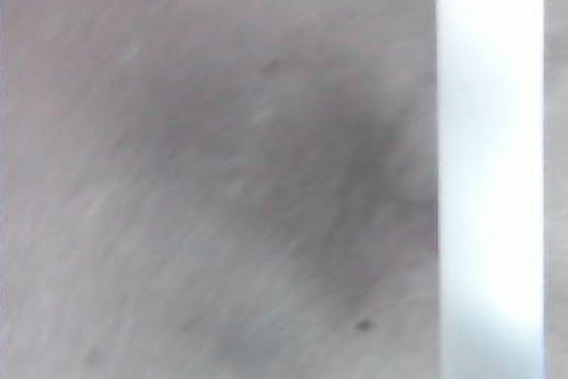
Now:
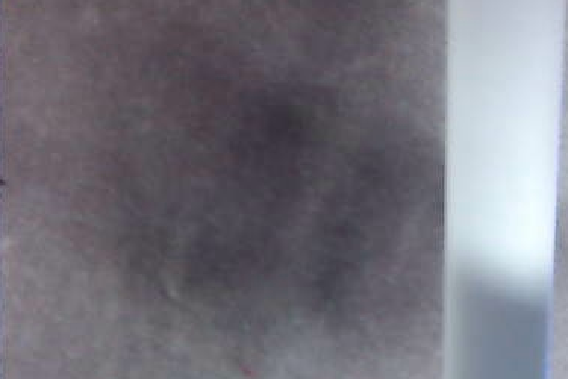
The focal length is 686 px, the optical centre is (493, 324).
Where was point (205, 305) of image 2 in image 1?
[408, 186]
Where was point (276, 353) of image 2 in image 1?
hidden
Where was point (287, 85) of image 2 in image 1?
hidden
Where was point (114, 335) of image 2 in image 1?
[328, 200]
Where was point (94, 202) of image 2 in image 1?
[338, 94]
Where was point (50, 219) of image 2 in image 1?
[299, 101]
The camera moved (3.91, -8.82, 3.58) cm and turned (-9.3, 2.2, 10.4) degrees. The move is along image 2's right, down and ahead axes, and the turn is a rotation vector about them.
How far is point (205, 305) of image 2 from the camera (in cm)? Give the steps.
Match in image 1: (408, 186)
Lens distortion: small
Without the rotation = (408, 186) rotated by (9.3, -2.2, -10.4) degrees = (341, 86)
Shift in y = 86 − 305 = -219 px
Pixels from centre = 86 − 324 = -238 px
Depth = (focal length × move down − pixels from centre × move ahead) / shift = (686 × (-8.82) − (-238) × 3.58) / (-219) = (-6050.52 − (-852.04)) / (-219) = -5198.48 / (-219) = 23.7 cm
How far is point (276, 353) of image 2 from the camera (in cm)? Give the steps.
Match in image 1: hidden, so can't triangulate
Depth ≈ 23.7 cm
